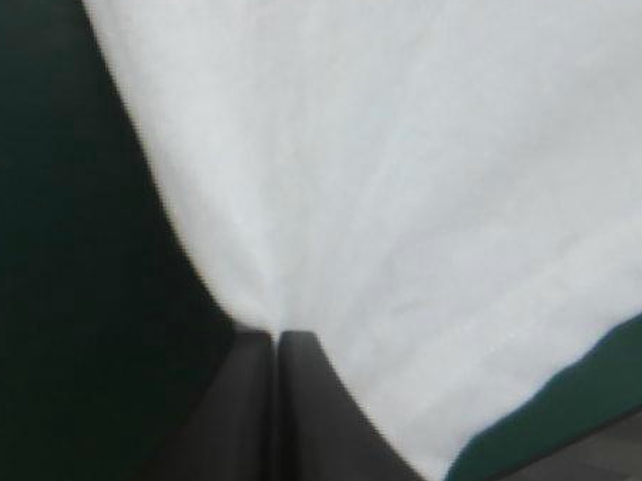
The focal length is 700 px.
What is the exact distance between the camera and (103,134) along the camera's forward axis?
0.497 ft

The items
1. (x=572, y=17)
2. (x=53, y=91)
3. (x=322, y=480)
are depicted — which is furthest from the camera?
(x=572, y=17)

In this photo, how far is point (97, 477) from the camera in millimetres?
167

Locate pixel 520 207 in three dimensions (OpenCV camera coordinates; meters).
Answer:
(0.052, -0.009, 0.190)

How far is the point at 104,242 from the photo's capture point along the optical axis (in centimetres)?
15.7

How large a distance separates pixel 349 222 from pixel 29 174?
0.240 ft

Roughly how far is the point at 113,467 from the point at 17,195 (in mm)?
68

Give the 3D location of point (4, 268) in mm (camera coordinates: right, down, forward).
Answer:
(-69, 6, 151)

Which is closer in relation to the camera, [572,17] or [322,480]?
[322,480]

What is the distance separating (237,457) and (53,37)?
0.340 ft

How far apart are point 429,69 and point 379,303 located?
0.06 metres

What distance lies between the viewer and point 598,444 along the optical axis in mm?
214

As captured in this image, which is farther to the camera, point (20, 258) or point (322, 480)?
point (20, 258)

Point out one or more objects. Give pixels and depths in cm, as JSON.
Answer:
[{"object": "cloth", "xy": [436, 133], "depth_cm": 17.4}]

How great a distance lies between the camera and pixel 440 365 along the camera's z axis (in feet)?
0.61

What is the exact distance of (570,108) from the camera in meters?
0.19

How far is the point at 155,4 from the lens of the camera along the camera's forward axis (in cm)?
14.2

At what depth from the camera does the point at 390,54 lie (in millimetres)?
167
